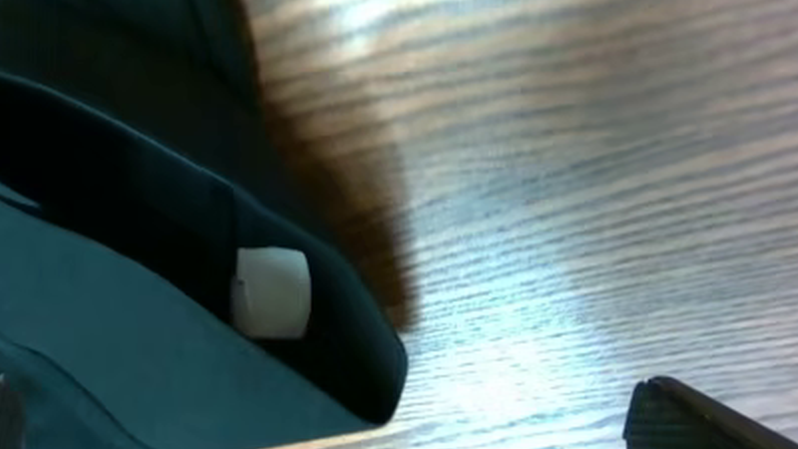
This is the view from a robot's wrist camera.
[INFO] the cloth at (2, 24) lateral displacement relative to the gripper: 3.6 inches to the left
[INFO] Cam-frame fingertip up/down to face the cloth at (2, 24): up
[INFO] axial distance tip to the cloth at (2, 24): 4.4 inches
